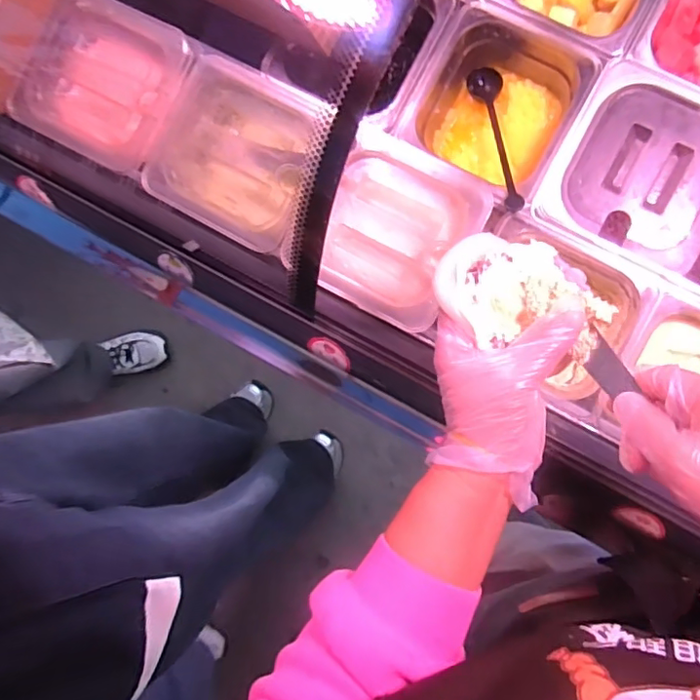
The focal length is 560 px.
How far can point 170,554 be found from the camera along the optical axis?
713 millimetres

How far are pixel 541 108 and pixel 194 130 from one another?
1.263ft

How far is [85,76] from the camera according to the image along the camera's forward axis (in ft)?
2.271

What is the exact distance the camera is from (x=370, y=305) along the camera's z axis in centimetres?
56.5

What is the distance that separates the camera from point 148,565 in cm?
68.1

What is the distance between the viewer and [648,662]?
0.888 feet

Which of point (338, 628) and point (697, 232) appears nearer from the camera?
point (338, 628)

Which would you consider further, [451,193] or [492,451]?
[451,193]

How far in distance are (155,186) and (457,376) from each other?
1.423 ft

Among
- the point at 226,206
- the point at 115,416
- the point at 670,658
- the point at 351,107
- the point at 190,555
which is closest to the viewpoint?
the point at 670,658

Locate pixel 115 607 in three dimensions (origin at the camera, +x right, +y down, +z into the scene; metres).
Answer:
(-0.234, 0.267, 0.642)

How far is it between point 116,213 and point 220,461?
777 mm

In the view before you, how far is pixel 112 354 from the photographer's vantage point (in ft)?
5.034

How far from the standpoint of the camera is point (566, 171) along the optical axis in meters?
0.517

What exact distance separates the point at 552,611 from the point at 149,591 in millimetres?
442

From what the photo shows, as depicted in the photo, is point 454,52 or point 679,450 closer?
point 679,450

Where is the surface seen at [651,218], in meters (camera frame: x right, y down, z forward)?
(0.296, -0.128, 0.499)

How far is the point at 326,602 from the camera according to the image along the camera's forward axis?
35.8 cm

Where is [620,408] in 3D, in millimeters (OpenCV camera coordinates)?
(174, 37, 333)

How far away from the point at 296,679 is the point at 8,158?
621 millimetres

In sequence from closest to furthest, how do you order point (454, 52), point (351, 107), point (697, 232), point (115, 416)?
1. point (351, 107)
2. point (697, 232)
3. point (454, 52)
4. point (115, 416)

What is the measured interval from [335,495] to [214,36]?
42.69 inches

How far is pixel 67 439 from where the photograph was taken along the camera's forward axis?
880 mm
